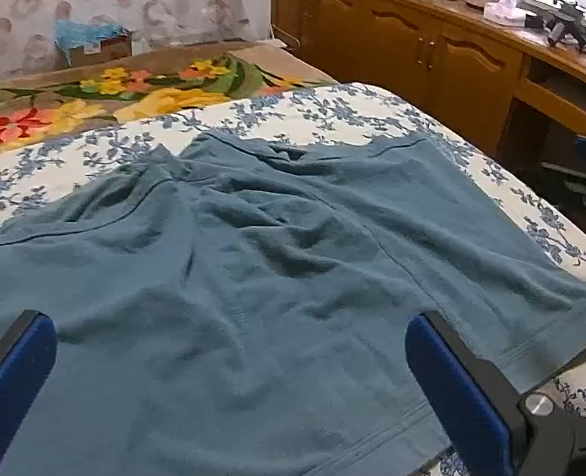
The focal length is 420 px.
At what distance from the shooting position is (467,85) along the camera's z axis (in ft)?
4.231

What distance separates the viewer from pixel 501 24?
1.161 m

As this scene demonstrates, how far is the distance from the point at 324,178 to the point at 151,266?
0.535 ft

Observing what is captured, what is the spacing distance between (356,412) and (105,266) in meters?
0.173

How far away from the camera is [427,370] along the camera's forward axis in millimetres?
105

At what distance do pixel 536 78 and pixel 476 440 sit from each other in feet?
4.504

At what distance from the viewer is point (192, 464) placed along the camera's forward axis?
16.8 centimetres

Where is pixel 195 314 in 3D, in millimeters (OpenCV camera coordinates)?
(-52, 42, 223)

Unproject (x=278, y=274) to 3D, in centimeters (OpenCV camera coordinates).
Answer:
(-0.9, 2.3, 26.2)

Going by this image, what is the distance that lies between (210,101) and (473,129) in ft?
2.952

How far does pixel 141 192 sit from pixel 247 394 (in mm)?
172

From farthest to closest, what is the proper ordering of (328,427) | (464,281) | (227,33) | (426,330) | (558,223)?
(227,33) > (558,223) > (464,281) > (328,427) > (426,330)

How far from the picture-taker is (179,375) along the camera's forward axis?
20.2cm

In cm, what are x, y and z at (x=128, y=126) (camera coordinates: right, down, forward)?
(-16.8, -11.4, 39.4)

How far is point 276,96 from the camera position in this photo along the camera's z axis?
0.463m

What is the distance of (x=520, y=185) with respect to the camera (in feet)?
1.228

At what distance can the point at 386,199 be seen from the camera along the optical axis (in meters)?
0.328

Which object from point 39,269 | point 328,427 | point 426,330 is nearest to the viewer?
point 426,330

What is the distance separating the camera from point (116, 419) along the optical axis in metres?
0.179

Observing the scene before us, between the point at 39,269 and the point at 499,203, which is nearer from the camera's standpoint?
the point at 39,269

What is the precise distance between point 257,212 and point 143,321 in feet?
0.369

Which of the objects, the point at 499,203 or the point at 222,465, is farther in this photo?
the point at 499,203

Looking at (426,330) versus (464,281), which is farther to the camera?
(464,281)
